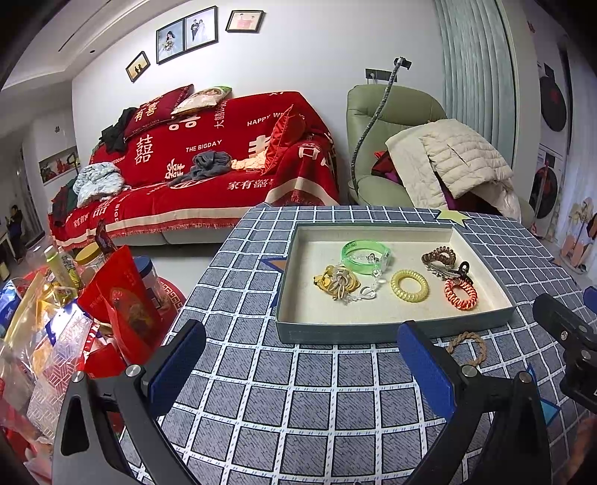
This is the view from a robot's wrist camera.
1. Estimate how far the point at 418,307 lies from the point at 343,362 in the physical scene. Use cm.
12.0 cm
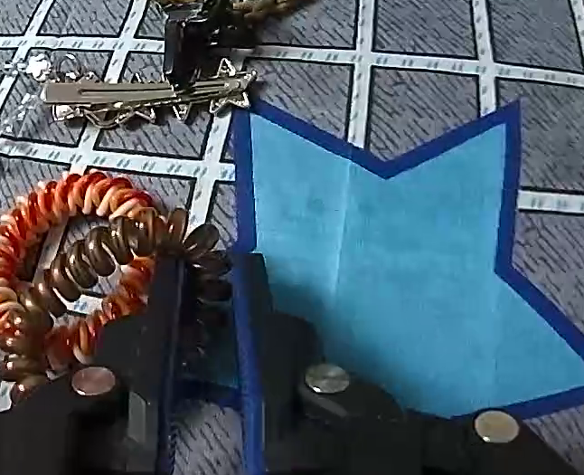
2. Estimate how far the point at 157,90 lies from the point at 145,289 in the physical scene. Use cm.
6.3 cm
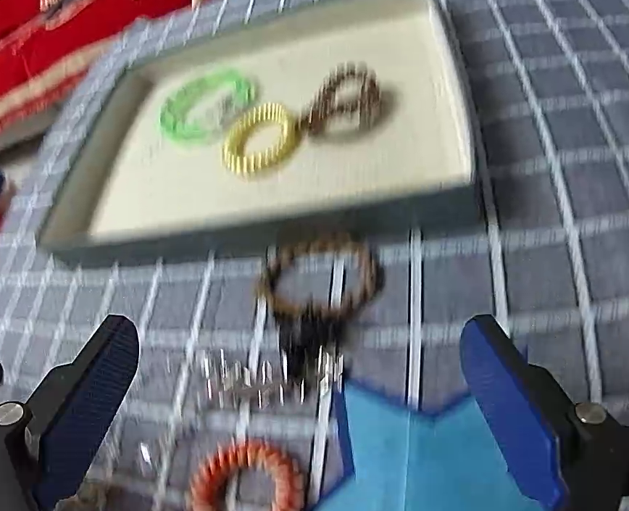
3. Estimate how far the point at 36,2 lies from the point at 247,50 in the physical scene. Use cm.
179.9 cm
